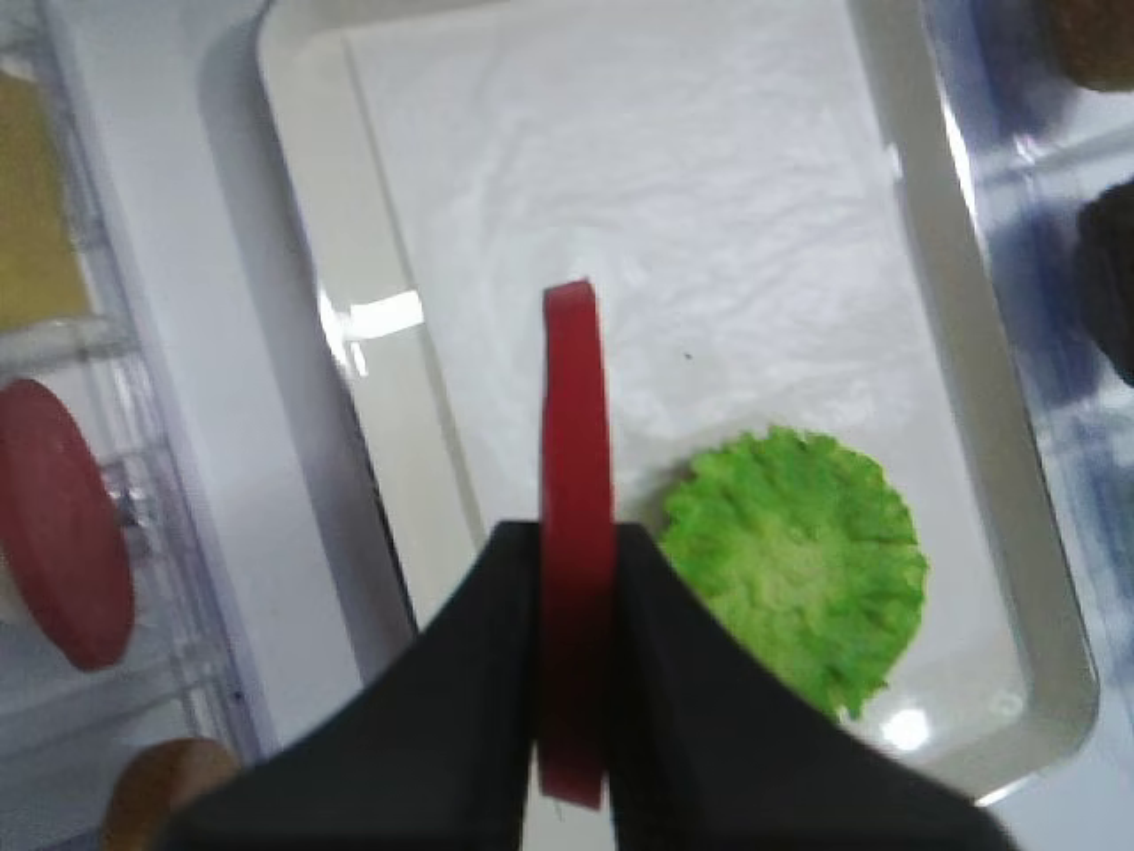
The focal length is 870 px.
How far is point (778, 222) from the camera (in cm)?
34.7
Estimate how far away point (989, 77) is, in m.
0.371
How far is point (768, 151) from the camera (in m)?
0.347
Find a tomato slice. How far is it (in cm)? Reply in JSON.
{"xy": [571, 428], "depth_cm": 10.9}
